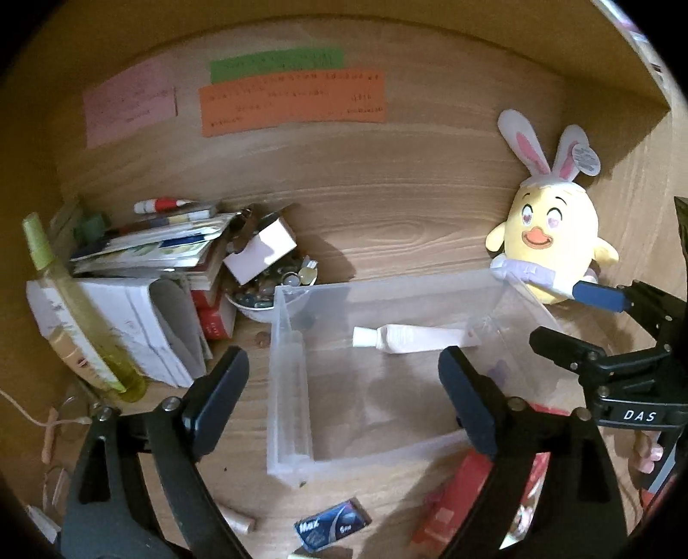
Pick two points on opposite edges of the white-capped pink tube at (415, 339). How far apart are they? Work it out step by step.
True size ~ 2.9 cm
Endpoints: (415, 325), (416, 352)
Apparent size = sqrt((416 - 415)**2 + (352 - 325)**2) = 27 px
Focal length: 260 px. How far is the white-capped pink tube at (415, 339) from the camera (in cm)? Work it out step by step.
Distance from the camera = focal length * true size / apparent size = 260 * 2.9 / 27 = 27.9 cm
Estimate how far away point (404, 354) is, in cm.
26.7
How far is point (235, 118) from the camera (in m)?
0.236
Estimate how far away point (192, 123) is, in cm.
22.5
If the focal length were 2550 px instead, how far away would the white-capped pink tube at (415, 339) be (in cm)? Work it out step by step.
Distance from the camera = focal length * true size / apparent size = 2550 * 2.9 / 27 = 273.9 cm
